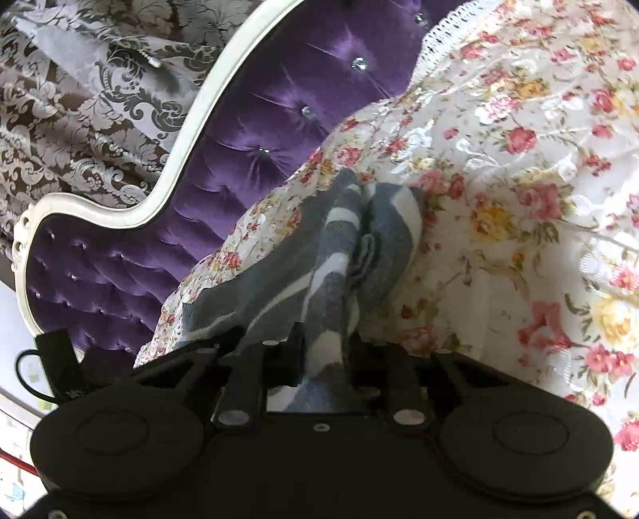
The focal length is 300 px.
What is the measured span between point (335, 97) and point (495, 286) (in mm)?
316

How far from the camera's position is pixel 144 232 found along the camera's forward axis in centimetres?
56.5

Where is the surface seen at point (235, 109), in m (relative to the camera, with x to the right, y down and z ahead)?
(-0.123, -0.213, 0.364)

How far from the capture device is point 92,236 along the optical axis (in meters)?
0.564

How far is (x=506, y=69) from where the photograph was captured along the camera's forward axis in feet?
0.549

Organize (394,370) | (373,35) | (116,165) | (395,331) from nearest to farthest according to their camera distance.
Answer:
(394,370)
(395,331)
(373,35)
(116,165)

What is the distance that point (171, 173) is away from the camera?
0.476 m

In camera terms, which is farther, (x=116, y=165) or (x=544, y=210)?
(x=116, y=165)

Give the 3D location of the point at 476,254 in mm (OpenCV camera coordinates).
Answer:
(73, -4, 130)

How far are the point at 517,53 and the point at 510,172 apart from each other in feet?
0.481

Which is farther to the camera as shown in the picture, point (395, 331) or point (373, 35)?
point (373, 35)

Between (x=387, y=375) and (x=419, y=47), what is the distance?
1.185 ft

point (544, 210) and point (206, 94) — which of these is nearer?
point (544, 210)

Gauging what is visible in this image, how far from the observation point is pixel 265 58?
315 mm

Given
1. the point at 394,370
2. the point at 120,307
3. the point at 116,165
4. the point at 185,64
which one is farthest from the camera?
the point at 120,307

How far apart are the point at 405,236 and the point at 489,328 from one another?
0.060 metres

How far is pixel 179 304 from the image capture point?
509mm

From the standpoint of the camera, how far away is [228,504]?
0.034m

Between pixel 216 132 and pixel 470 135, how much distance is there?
355 millimetres

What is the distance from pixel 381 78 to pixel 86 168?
587 millimetres

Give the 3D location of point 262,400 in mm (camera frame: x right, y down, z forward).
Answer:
(-14, 33, 64)

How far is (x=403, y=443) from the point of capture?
0.049 m

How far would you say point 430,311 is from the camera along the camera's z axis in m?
0.136
